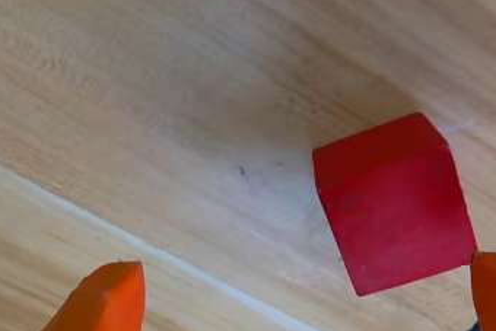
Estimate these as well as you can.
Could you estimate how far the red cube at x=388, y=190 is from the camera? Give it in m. 0.166 meters.
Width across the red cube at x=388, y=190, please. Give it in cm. About 3.9 centimeters across.
